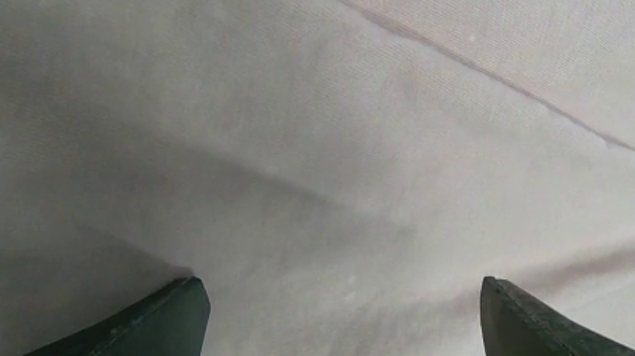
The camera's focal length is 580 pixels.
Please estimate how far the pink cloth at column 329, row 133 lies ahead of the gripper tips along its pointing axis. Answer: Along where the gripper points, the separation between its tips and the pink cloth at column 329, row 133 is 34 mm.
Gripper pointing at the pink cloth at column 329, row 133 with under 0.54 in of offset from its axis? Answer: No.
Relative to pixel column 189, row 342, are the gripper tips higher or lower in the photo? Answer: The gripper tips are higher in the photo.
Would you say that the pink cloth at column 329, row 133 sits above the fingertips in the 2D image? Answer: Yes.
